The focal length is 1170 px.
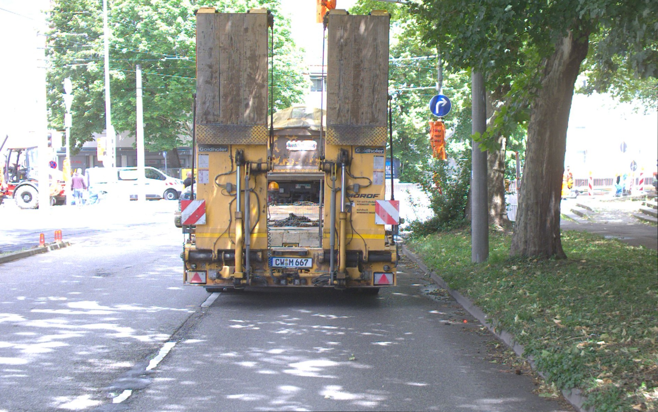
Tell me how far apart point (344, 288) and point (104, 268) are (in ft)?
25.7

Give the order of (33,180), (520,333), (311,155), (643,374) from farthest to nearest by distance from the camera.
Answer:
(33,180) → (311,155) → (520,333) → (643,374)

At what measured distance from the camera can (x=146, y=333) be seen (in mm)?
11670

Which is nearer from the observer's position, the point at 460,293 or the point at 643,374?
the point at 643,374

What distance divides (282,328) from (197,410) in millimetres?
4348

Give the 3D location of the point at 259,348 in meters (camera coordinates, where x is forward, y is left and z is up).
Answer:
(10.81, 0.62, -1.34)

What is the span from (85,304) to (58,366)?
4768mm

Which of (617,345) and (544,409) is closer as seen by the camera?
(544,409)

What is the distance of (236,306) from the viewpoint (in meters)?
14.2

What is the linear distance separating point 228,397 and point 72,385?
4.25 ft

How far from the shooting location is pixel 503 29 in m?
11.2

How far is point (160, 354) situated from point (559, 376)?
3.60m

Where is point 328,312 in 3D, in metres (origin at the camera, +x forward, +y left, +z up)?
(13.68, -0.02, -1.28)

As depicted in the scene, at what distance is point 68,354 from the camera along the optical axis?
10289 millimetres

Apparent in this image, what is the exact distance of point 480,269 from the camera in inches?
658

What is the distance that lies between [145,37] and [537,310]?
6271 cm

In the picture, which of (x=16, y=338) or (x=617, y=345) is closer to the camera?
(x=617, y=345)

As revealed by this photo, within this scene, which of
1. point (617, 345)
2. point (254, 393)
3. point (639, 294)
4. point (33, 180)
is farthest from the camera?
point (33, 180)

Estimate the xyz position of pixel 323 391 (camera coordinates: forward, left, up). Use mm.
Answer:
(8663, 29, -1387)

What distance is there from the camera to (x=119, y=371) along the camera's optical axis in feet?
30.9

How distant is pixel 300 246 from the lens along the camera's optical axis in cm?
1386

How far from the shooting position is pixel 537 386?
8751mm

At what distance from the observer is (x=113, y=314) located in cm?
1336
